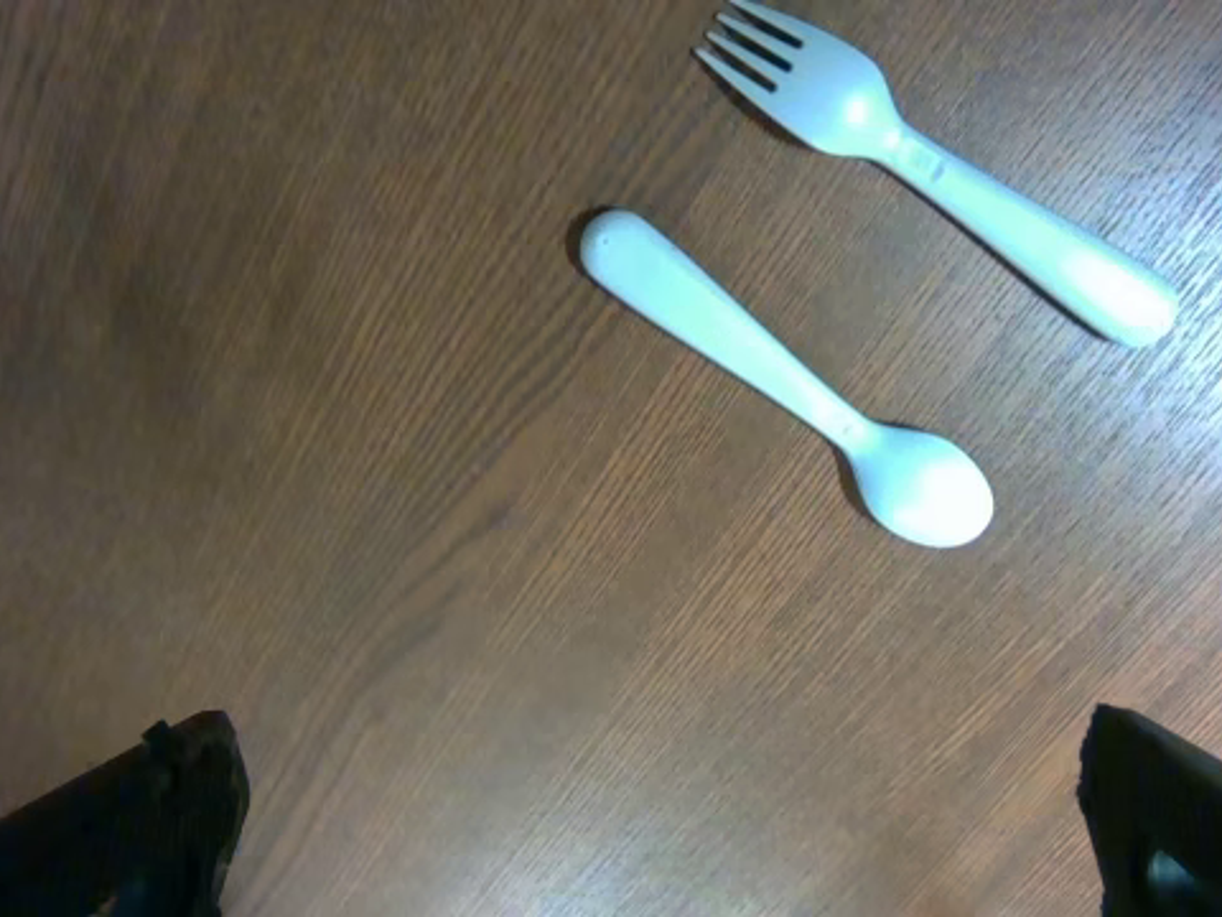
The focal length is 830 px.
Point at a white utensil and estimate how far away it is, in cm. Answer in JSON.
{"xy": [922, 485], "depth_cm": 26.0}
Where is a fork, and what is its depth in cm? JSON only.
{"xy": [815, 85], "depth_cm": 22.0}
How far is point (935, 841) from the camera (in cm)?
31.9
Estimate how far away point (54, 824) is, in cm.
7.0
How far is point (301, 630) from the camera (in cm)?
29.0
